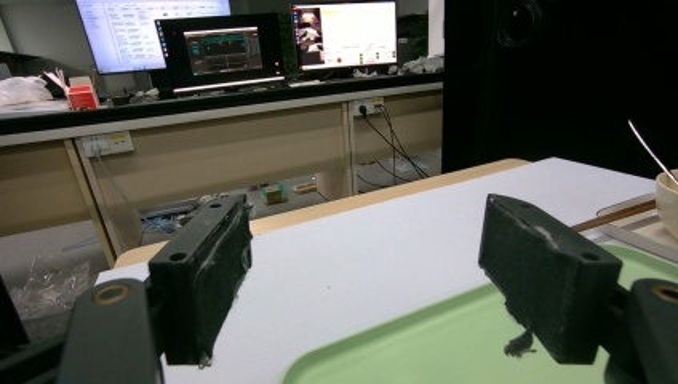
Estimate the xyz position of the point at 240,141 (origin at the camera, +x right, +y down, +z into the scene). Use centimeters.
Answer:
(-44.4, -22.9, 160.1)

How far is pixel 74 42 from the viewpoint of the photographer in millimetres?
3602

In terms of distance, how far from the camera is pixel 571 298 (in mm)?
67

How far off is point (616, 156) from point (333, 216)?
104.0 centimetres

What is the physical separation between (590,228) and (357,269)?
0.283m

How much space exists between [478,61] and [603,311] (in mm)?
1514

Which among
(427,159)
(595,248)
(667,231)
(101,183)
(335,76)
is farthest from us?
(427,159)

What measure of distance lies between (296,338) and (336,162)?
156.2 centimetres

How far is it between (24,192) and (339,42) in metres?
1.616

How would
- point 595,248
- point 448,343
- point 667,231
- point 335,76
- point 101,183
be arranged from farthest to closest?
1. point 335,76
2. point 101,183
3. point 667,231
4. point 448,343
5. point 595,248

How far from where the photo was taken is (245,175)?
65.84 inches

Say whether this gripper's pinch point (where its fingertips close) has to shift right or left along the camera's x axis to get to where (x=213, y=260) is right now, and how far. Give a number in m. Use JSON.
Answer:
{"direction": "left", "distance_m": 0.038}

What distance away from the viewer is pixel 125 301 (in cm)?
6.3

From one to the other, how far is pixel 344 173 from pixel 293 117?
1.444 ft

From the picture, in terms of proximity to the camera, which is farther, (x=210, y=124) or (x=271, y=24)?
(x=271, y=24)

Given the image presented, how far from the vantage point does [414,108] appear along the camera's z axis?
187.1 cm

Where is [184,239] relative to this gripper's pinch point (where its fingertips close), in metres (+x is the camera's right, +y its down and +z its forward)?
(-0.044, 0.004, -0.036)

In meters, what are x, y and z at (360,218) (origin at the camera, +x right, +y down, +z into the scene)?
(0.035, 0.040, 0.508)

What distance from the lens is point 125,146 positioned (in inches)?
56.24

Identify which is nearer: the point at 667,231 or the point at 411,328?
the point at 411,328

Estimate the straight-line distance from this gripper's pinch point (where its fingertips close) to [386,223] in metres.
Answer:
0.381

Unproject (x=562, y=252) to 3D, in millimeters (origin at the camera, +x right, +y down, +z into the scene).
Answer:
(46, 12, 69)

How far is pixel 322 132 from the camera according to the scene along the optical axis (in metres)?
1.736

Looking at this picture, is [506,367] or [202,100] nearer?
[506,367]

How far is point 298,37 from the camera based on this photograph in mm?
1840

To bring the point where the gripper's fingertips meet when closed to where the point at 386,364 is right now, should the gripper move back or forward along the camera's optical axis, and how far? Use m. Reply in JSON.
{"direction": "forward", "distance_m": 0.150}

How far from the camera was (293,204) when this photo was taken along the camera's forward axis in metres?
2.276
